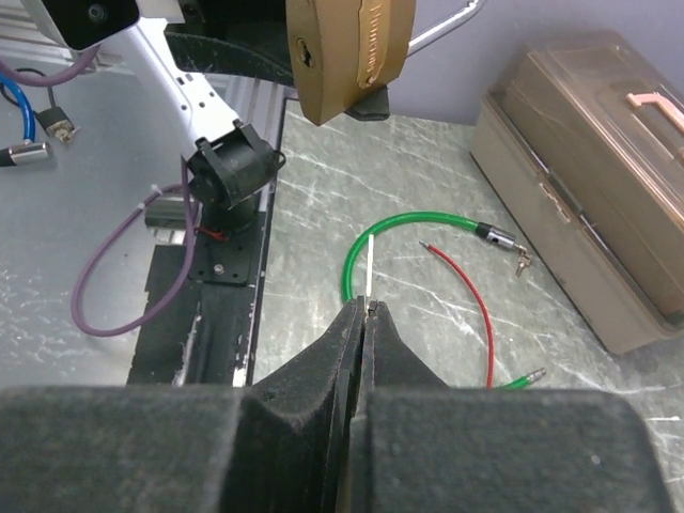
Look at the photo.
The range from the camera to pixel (307, 288) is 596 mm.
By my estimate, pixel (187, 319) is 549 mm from the camera.
Between pixel (350, 208) and pixel (594, 269), the object deeper in the scene is pixel (350, 208).
Pixel (486, 350) lies at roughly 582 mm from the camera.
Pixel (24, 355) and pixel (346, 127) differ in depth, and the closer of them is pixel (24, 355).
Taking depth into account, pixel (187, 319) and pixel (486, 350) are 366 mm apart.
In the real scene, pixel (594, 269) and pixel (24, 355) are separated by 660 mm, point to point.
